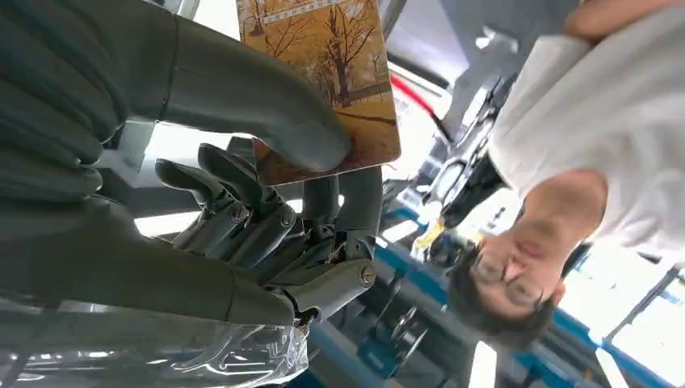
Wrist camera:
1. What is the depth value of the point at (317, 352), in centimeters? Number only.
241
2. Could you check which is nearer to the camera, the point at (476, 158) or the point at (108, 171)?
point at (476, 158)
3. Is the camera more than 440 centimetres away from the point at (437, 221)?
Nope
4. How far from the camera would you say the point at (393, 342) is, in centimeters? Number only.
209
